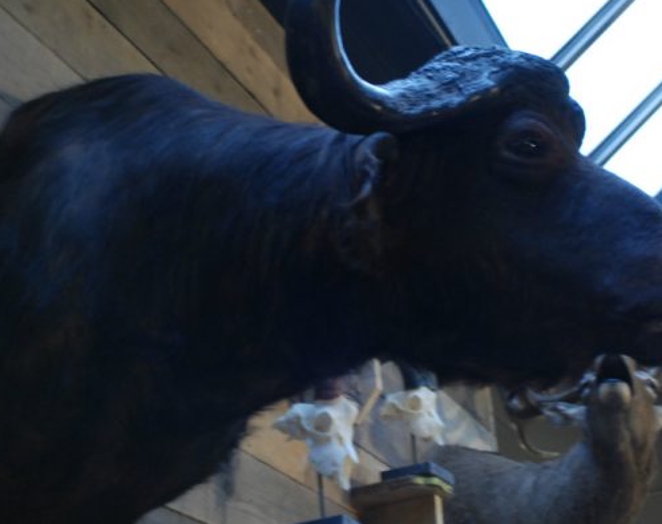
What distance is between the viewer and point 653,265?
1.15 metres

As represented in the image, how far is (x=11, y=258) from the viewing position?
130cm

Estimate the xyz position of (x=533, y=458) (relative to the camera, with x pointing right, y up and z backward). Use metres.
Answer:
(0.94, -0.91, -5.37)

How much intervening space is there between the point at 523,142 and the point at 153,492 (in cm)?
60

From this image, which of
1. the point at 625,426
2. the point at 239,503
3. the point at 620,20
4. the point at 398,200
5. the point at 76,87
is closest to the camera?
the point at 398,200

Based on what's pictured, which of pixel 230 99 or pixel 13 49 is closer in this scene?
pixel 13 49

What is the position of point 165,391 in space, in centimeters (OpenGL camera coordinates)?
(-18, -14, -129)

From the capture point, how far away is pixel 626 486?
2901 mm

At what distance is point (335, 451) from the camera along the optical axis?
1.67m

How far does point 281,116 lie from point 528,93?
927 mm

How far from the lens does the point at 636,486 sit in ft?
9.64

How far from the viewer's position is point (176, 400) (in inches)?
51.1

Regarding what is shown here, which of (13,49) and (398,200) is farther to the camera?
(13,49)

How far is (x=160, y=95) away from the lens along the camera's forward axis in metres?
1.49

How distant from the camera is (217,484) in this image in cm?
179

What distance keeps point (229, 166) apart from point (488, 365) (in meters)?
0.37

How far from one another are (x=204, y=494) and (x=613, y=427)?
59.3 inches

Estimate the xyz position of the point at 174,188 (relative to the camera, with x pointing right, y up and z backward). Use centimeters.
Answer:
(-18, 9, -133)

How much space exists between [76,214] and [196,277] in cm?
16

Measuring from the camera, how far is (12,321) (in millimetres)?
1263

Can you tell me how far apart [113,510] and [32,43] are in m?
0.64

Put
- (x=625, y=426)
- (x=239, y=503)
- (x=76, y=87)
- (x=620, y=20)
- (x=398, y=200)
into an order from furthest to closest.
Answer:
(x=620, y=20) > (x=625, y=426) > (x=239, y=503) > (x=76, y=87) > (x=398, y=200)
